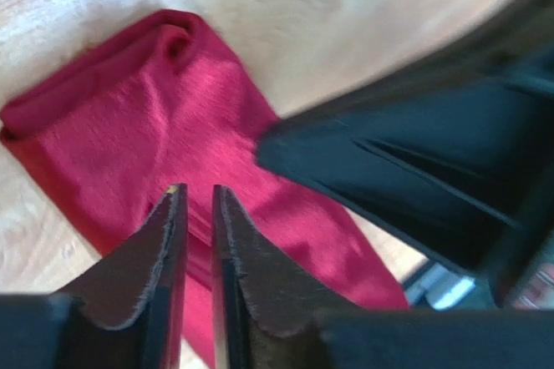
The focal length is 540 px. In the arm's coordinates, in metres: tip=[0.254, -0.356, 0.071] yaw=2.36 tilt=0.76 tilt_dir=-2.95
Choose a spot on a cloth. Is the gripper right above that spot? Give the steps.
Cloth: pixel (144, 119)
Spot straight below the gripper: (139, 154)
Offset right in the image ≈ 0.002 m
Offset up in the image ≈ 0.012 m
Image right, in the arm's axes = (cos(yaw), sin(yaw)) = (cos(2.36), sin(2.36)) = (-0.710, 0.704)
Image up, in the arm's axes = (-sin(yaw), cos(yaw)) = (-0.704, -0.710)
Move = offset right × image right + offset up × image up = 0.002 × (-0.710, 0.704) + 0.012 × (-0.704, -0.710) = (-0.010, -0.007) m
New position = tip + move = (0.254, -0.356) + (-0.010, -0.007) = (0.244, -0.363) m
Distance to move = √((-0.010)² + (-0.007)²) = 0.012 m
Lined up (within 0.02 m)? 0.012 < 0.02, so yes
